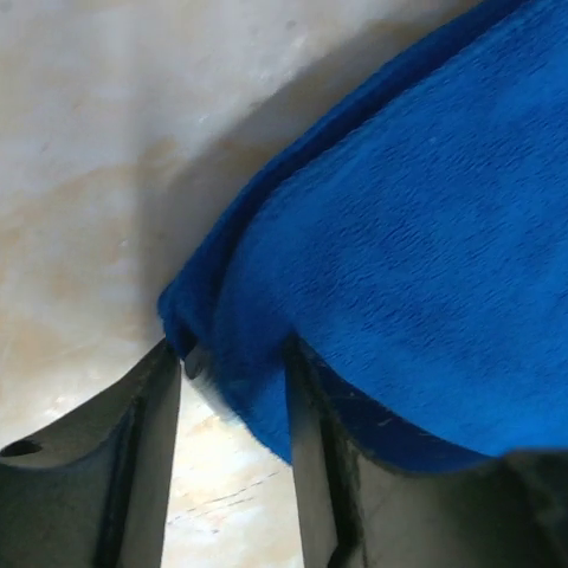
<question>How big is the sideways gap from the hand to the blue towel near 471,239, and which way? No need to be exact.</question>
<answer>7 cm to the right.</answer>
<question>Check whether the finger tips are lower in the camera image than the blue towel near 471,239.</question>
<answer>Yes.</answer>
